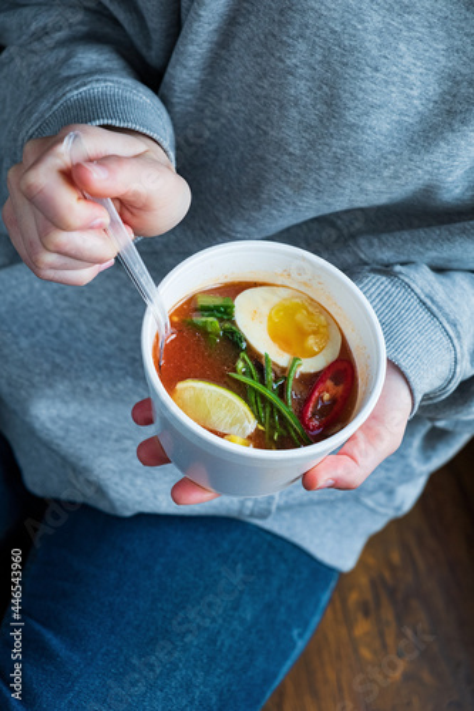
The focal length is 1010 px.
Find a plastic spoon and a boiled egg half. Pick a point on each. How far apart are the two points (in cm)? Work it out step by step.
Plastic spoon: pixel (125, 248), depth ~ 49.3 cm
Boiled egg half: pixel (288, 327), depth ~ 54.1 cm
Offset across the image ~ 9.0 cm
Depth offset = 54.1 - 49.3 = 4.8 cm
Straight-line distance = sqrt(offset across the image**2 + depth offset**2) = sqrt(9.0**2 + 4.8**2) = 10.2 cm
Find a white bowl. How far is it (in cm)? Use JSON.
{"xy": [272, 270], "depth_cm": 54.0}
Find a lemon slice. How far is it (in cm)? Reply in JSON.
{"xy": [215, 407], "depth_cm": 49.5}
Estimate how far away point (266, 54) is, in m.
0.571
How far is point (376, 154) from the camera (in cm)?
57.9
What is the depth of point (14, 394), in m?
0.655
